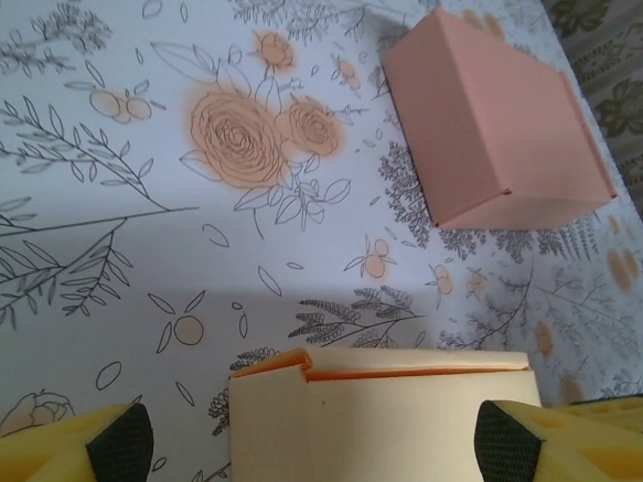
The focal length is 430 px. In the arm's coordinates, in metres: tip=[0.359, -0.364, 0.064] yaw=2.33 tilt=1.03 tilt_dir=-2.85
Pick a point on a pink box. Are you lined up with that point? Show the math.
Pink box: at (494, 121)
Spot straight below the gripper: (295, 424)
Offset right in the image ≈ 0.111 m
Offset up in the image ≈ 0.142 m
Image right, in the arm's axes = (cos(yaw), sin(yaw)) = (cos(2.33), sin(2.33)) = (-0.688, 0.725)
Image up, in the arm's axes = (-sin(yaw), cos(yaw)) = (-0.725, -0.688)
Move = offset right × image right + offset up × image up = 0.111 × (-0.688, 0.725) + 0.142 × (-0.725, -0.688) = (-0.179, -0.017) m
Target = tip + move = (0.359, -0.364) + (-0.179, -0.017) = (0.180, -0.381) m
Length of the move = √((-0.179)² + (-0.017)²) = 0.180 m
Lined up (within 0.02 m)? 0.180 ≥ 0.02, so no
